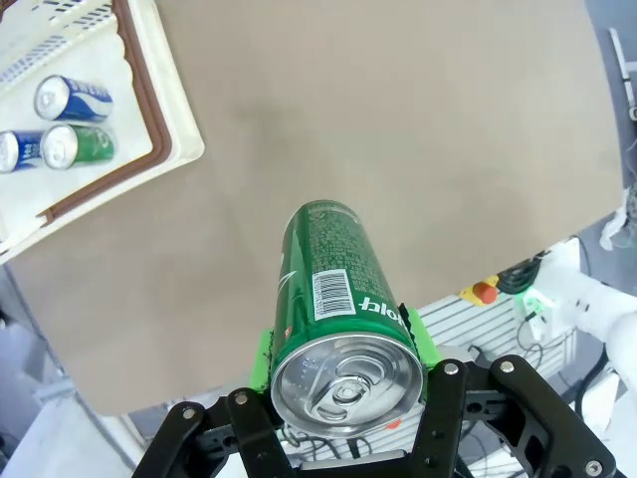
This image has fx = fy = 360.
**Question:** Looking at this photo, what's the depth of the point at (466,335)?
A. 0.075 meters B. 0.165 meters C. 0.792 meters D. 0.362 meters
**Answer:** C. 0.792 meters

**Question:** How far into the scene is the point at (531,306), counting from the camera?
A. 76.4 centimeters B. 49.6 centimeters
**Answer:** A. 76.4 centimeters

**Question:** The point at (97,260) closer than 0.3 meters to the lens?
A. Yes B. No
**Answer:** B. No

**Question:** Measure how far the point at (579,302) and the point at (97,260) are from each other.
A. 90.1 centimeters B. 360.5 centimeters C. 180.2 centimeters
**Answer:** A. 90.1 centimeters

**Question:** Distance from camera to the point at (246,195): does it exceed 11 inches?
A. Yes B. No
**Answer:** A. Yes

